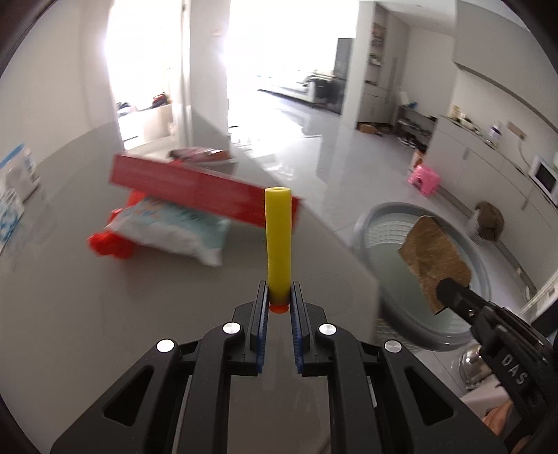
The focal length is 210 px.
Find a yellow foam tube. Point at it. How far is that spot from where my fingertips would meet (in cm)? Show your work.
Where the fingertips would meet: at (279, 289), depth ~ 13.1 cm
Yellow foam tube: at (277, 241), depth ~ 10.2 cm
Forward = object depth - fingertip depth = 10.2 - 13.1 = -2.9 cm
Right of the fingertips ~ -0.1 cm
Down from the fingertips ~ -3.1 cm
Distance = sqrt(forward**2 + right**2 + down**2) = sqrt((-2.9)**2 + (-0.1)**2 + (-3.1)**2) = 4.2 cm
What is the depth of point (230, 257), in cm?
21.1
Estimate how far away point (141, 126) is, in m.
0.562
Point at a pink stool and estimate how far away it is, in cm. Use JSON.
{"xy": [424, 178], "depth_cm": 179.3}
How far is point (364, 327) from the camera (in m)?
0.166
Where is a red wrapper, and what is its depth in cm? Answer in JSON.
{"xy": [108, 244], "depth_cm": 15.1}
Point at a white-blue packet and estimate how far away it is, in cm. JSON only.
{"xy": [174, 231], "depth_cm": 16.6}
